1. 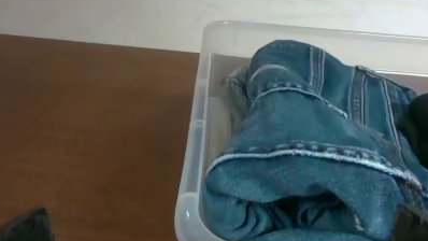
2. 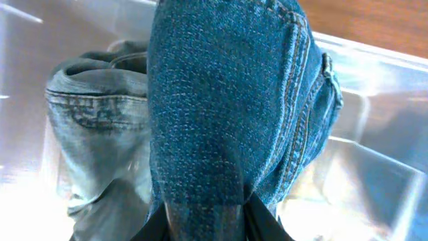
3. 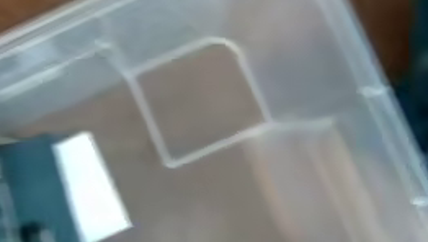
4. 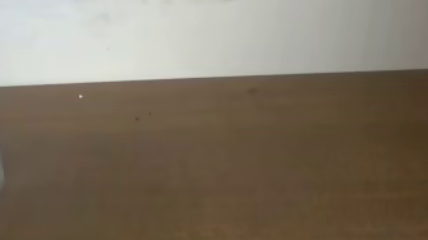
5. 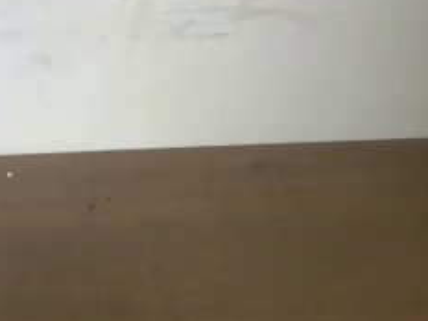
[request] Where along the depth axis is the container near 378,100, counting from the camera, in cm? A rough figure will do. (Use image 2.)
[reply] Approximately 31 centimetres.
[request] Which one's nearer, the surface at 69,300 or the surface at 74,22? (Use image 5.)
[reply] The surface at 69,300.
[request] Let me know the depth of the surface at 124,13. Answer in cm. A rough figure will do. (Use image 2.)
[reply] Approximately 27 centimetres.
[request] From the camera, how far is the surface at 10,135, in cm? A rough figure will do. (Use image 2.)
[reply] Approximately 28 centimetres.
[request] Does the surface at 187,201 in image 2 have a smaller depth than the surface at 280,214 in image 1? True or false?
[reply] True.
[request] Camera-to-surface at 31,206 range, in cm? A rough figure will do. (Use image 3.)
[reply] Approximately 28 centimetres.
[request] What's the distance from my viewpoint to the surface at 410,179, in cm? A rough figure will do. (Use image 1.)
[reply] Approximately 18 centimetres.
